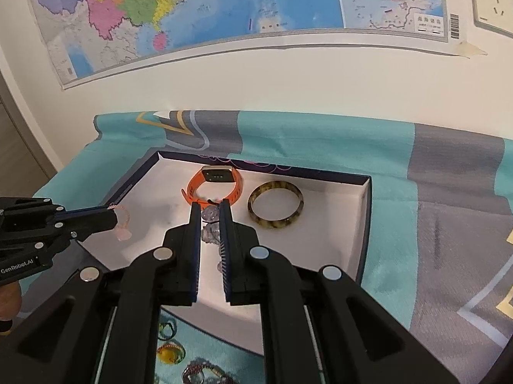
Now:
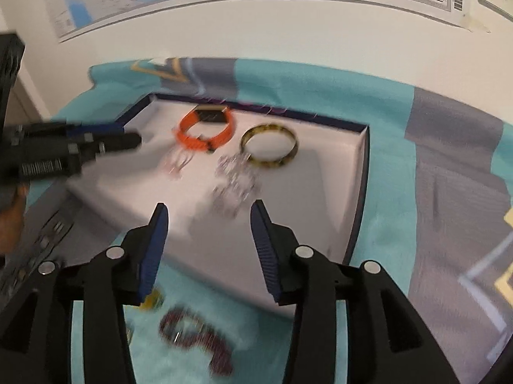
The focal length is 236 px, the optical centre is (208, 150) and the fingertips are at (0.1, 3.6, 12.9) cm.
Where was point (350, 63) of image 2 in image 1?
[350, 109]
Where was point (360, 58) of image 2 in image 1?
[360, 102]
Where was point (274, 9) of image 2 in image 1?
[273, 60]
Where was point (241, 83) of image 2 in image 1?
[245, 136]
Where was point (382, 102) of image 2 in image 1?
[383, 144]
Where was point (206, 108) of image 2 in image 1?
[213, 168]
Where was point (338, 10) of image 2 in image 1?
[336, 56]
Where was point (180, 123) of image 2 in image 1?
[188, 184]
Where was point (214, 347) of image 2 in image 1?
out of view
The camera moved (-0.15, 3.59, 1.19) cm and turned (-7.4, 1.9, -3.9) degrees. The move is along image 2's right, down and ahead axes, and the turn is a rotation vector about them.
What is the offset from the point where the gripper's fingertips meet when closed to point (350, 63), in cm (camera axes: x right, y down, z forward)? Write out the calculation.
Same point in image 1: (350, 109)
Lens distortion: too large to triangulate
Estimated depth ≈ 24.5 cm
Right of the camera ≈ 18.0 cm
Down from the camera ≈ -11.0 cm
Offset = (right, down, depth) - fingertips = (18.0, -11.0, 24.5) - (0.1, 3.6, 12.9) = (17.9, -14.6, 11.6) cm
Between the fingers? no
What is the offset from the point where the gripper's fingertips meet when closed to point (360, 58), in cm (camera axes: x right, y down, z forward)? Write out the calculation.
Same point in image 1: (360, 102)
Lens distortion: too large to triangulate
Estimated depth ≈ 23.2 cm
Right of the camera ≈ 18.9 cm
Down from the camera ≈ -11.5 cm
Offset = (right, down, depth) - fingertips = (18.9, -11.5, 23.2) - (0.1, 3.6, 12.9) = (18.8, -15.1, 10.3) cm
Between the fingers? no
